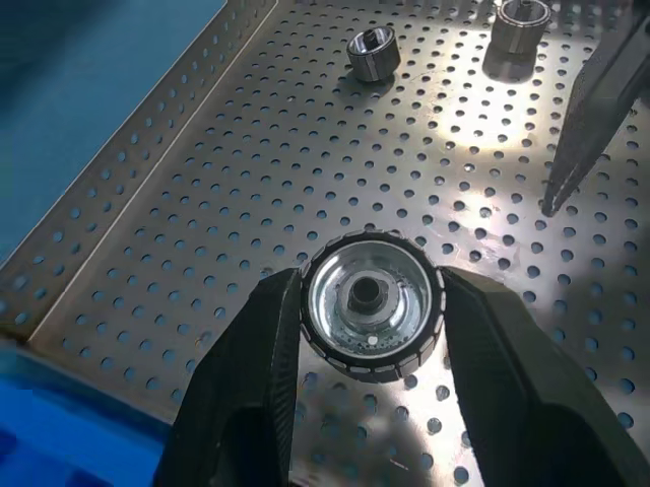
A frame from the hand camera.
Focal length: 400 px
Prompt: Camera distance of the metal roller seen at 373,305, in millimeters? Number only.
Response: 101

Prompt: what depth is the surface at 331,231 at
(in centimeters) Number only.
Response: 22.8

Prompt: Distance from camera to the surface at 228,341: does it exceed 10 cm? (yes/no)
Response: no

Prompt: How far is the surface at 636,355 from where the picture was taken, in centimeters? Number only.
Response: 17.9

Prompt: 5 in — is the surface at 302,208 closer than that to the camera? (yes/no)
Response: no

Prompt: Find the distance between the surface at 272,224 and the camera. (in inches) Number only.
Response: 9.1

